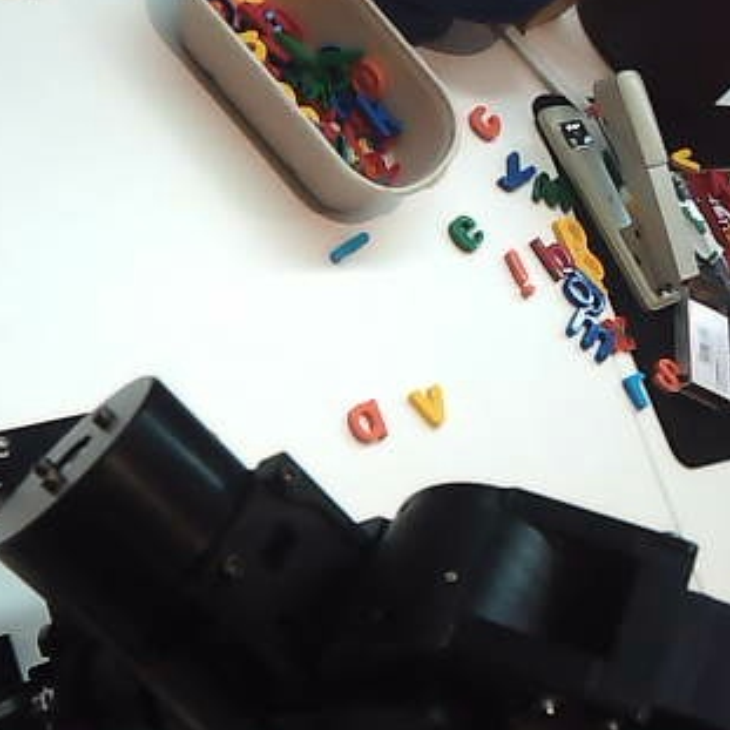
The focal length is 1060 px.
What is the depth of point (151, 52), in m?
0.607
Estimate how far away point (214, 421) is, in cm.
53.9
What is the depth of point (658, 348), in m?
0.725
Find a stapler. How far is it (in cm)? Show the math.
Location: (613, 160)
Edges: (596, 119), (664, 307)
Size in pixels = √((664 - 596)² + (307 - 119)²) = 200 px
True size ≈ 13.7 cm
Depth = focal length × true size / size in pixels = 1060 × 13.7 / 200 = 72.6 cm
